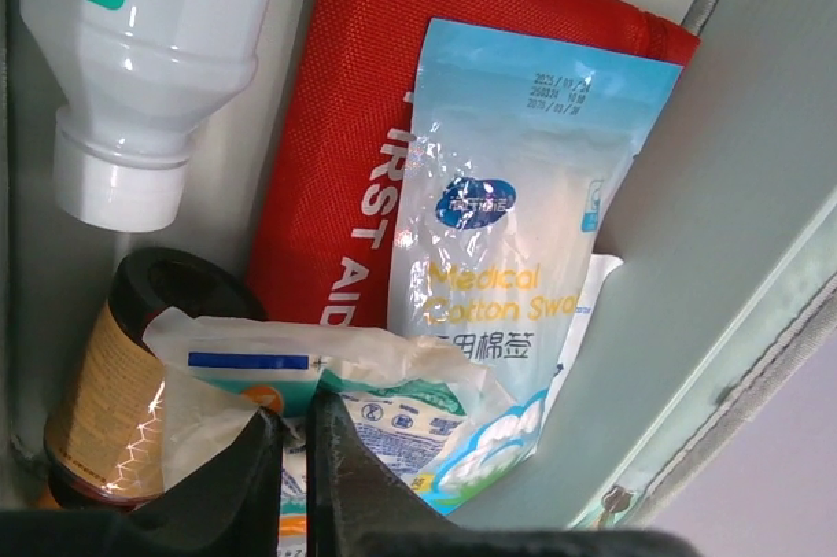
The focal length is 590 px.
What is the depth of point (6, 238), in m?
0.15
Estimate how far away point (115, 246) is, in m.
0.17
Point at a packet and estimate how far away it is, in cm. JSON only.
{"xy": [537, 109], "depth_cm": 17.3}
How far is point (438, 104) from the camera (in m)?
0.16
